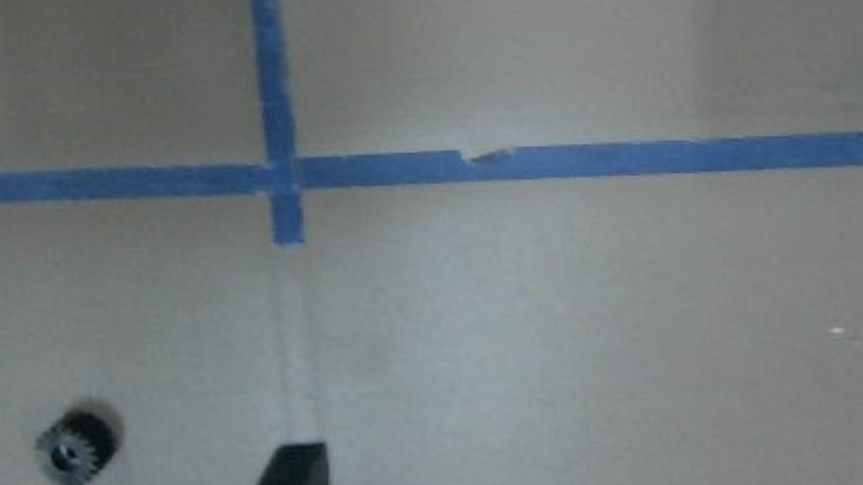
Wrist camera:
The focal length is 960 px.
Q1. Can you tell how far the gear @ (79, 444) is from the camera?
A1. 30.7 cm, roughly.

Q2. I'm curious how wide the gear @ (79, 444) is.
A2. The gear @ (79, 444): about 2.5 cm.

